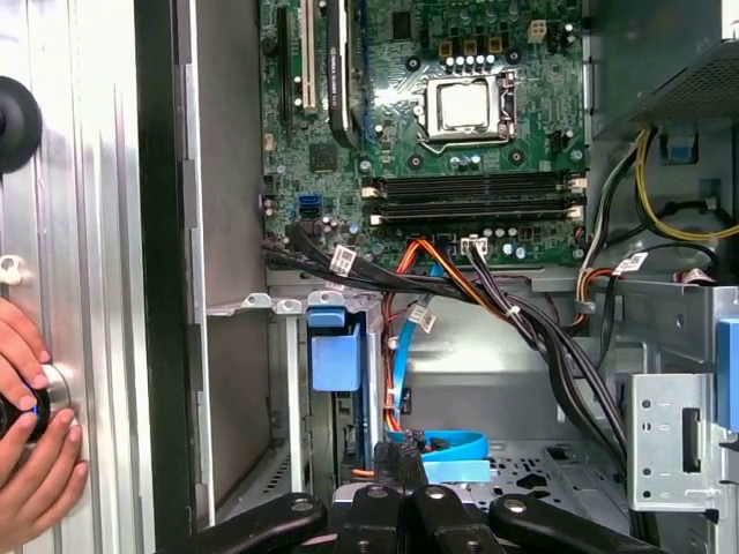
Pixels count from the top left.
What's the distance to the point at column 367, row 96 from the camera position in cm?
34.4 centimeters.

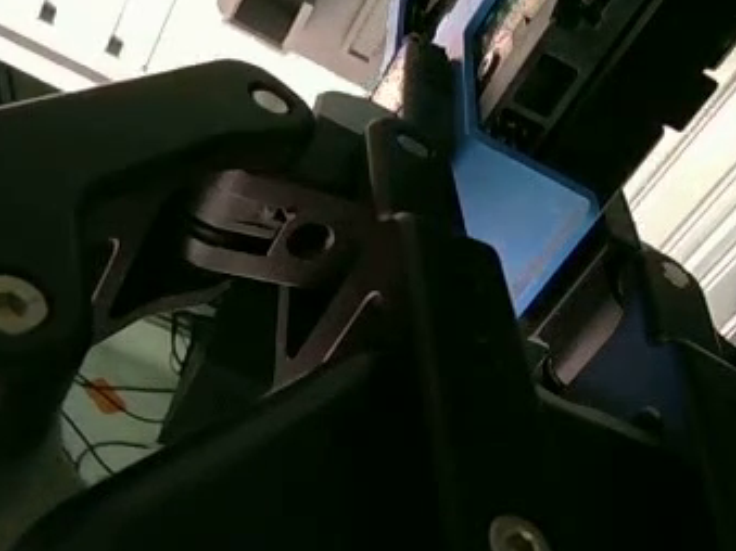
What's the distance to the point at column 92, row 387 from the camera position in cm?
164.1 centimeters.

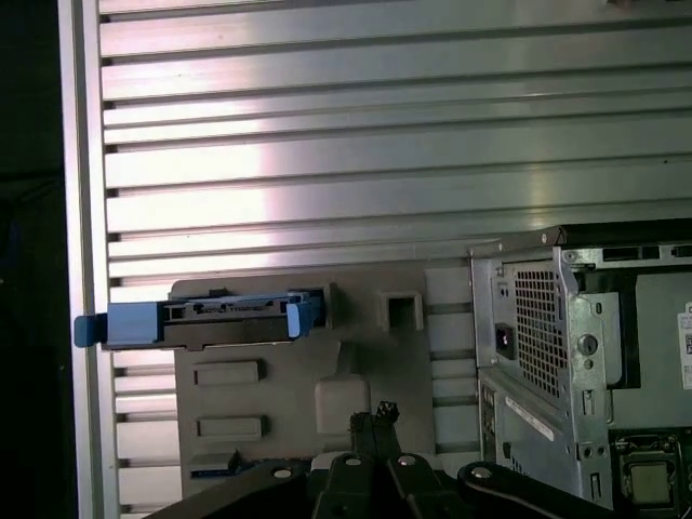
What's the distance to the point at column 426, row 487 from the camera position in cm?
10.1 centimeters.

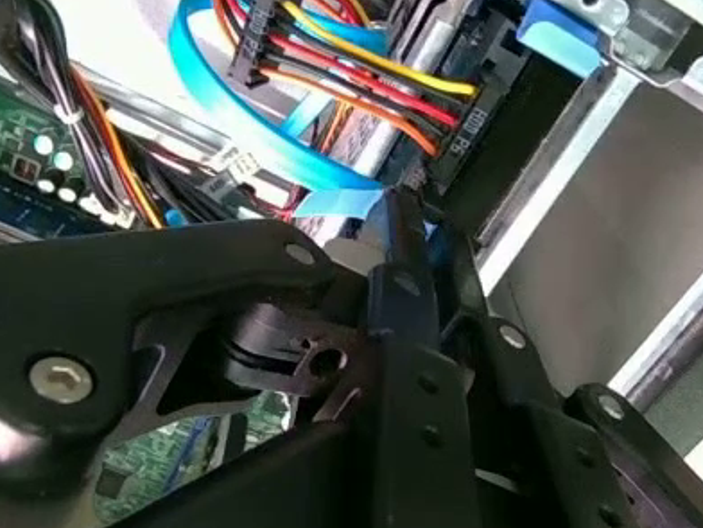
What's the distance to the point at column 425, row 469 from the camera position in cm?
7.6 centimeters.

